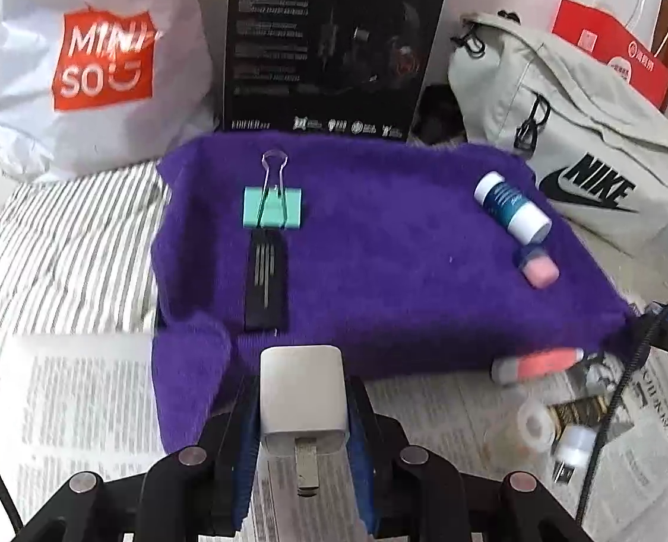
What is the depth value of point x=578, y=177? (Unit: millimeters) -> 329 mm
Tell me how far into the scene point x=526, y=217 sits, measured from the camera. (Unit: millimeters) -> 287 mm
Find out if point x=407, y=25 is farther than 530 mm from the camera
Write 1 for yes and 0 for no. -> 0
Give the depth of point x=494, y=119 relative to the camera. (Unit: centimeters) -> 34.9 cm
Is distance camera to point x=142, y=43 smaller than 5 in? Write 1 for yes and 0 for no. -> 0
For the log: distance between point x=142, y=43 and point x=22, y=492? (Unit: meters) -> 0.295 m
